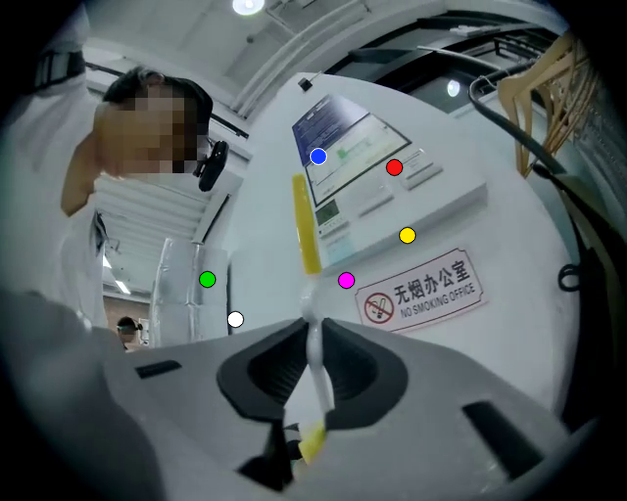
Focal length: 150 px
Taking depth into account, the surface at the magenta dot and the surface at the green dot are 28 in apart.
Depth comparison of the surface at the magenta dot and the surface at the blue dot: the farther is the surface at the blue dot.
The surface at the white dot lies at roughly 25 in from the camera.
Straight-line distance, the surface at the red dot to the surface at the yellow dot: 6 in.
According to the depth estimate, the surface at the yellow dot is 11 in from the camera.
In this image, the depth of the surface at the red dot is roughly 11 in.
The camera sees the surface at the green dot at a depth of 26 in.
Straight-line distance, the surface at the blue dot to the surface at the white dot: 32 in.
